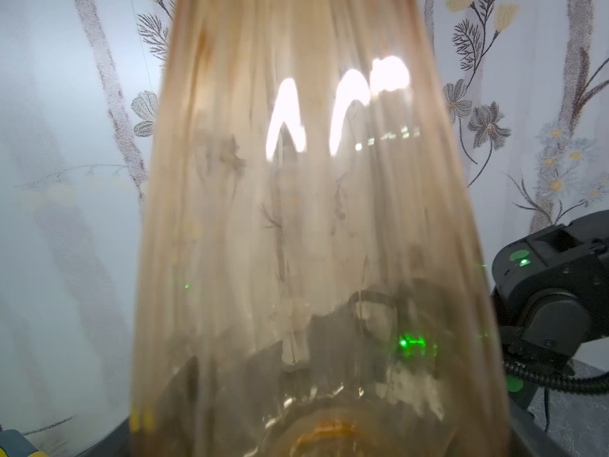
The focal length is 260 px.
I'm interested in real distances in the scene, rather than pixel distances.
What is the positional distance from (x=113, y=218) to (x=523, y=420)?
0.58 metres

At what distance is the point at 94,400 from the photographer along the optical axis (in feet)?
1.65

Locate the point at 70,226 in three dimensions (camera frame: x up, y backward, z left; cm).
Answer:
(0.3, -45.9, 37.5)

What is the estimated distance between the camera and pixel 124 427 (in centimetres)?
7.1

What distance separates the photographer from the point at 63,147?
0.44 metres

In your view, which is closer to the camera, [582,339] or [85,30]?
[582,339]

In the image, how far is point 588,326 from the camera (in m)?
0.15

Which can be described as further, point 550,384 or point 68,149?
point 68,149

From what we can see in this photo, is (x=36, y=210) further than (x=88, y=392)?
No

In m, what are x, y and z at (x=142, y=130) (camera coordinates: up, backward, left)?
(0.165, -0.494, 0.287)

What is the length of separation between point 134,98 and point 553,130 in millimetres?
803

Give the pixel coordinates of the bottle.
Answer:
(316, 237)

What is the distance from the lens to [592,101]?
41.4 cm

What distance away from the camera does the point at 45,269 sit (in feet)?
1.47

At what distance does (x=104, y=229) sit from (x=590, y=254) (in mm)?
630

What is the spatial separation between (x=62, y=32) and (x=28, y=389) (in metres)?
0.52

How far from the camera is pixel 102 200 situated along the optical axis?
1.562ft

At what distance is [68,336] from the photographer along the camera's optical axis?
473mm
